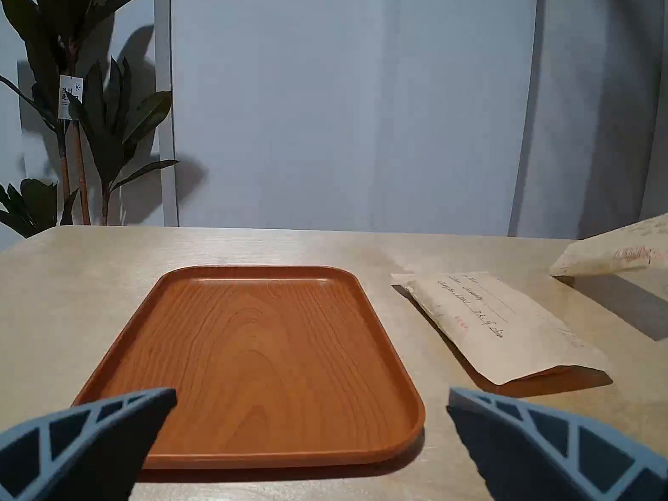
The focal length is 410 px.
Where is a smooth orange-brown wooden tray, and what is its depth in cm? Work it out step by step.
Location: (279, 358)
Opposite edges: (97, 368), (402, 366)
Size in pixels = √((402 − 97)² + (368 − 366)²) = 305 px
Real size ≈ 17.2 cm
Depth = focal length × real size / size in pixels = 410 × 17.2 / 305 = 23.1 cm
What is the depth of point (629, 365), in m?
0.261
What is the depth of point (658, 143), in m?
1.691
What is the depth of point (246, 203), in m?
1.653
